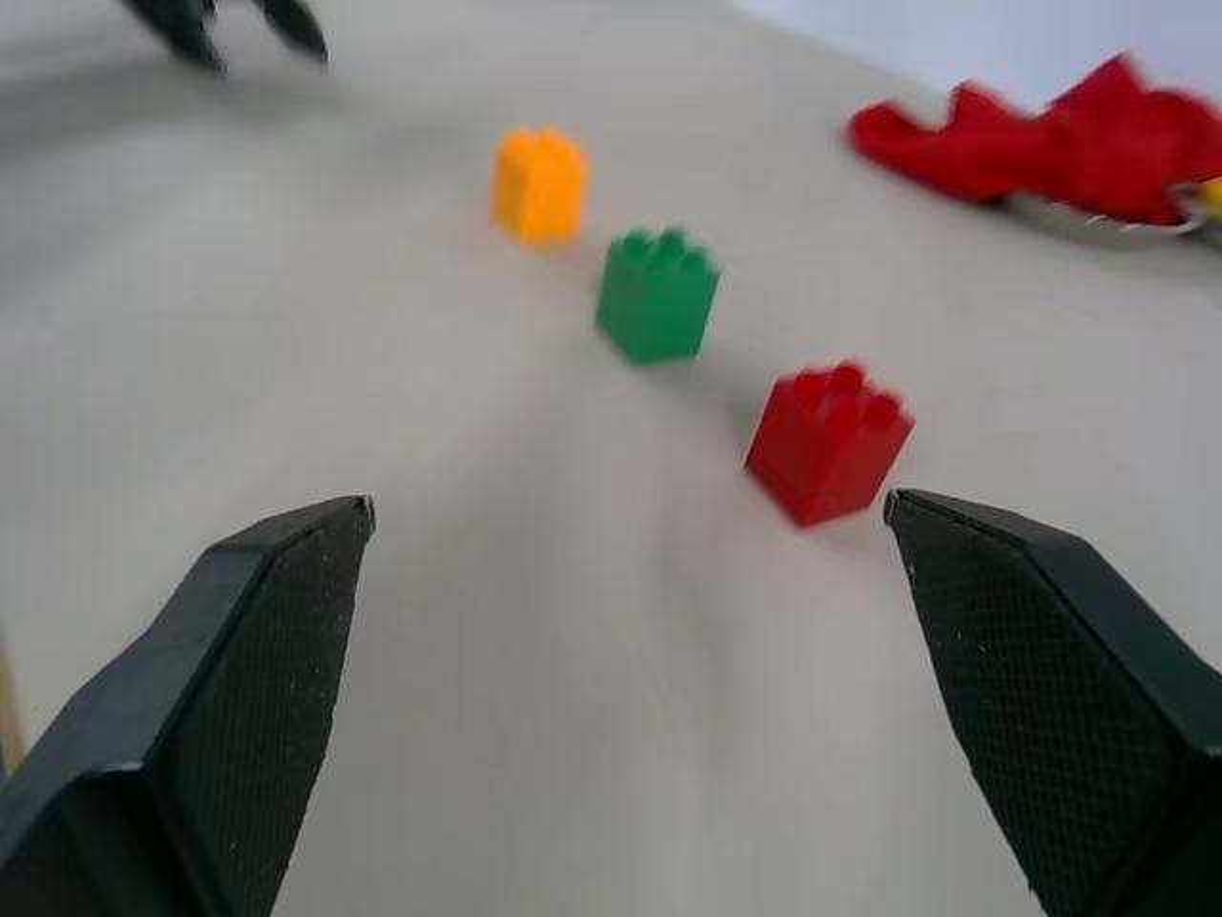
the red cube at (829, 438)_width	4.0 cm
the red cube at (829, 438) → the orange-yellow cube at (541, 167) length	17.9 cm
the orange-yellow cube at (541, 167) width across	4.2 cm
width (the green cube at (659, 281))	4.1 cm
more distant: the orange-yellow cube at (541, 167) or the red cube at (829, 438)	The orange-yellow cube
